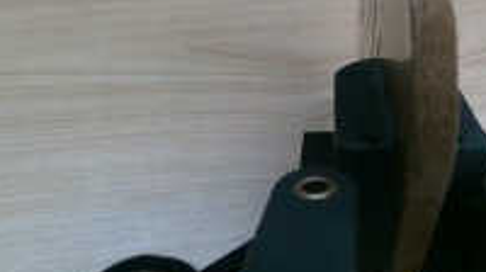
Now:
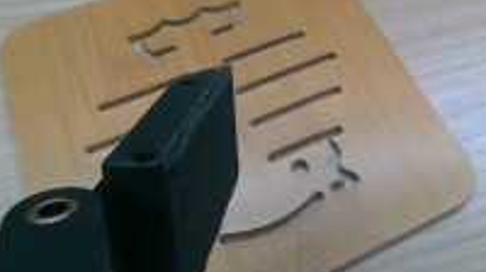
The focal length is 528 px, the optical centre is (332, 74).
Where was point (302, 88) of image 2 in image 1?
hidden
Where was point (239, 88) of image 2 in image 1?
hidden
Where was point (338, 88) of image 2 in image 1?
hidden
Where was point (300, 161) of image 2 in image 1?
hidden
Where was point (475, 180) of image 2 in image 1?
out of view
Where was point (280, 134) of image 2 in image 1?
hidden
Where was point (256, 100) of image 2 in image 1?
hidden
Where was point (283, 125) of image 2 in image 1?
hidden
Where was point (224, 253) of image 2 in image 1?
out of view
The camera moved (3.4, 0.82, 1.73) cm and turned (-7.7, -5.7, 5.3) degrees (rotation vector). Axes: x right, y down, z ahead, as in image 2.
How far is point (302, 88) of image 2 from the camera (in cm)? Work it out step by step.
In image 1: hidden, so can't triangulate
Depth by eye ≈ 20.0 cm
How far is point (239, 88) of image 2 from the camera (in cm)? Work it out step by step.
In image 1: hidden, so can't triangulate
Depth by eye ≈ 19.9 cm
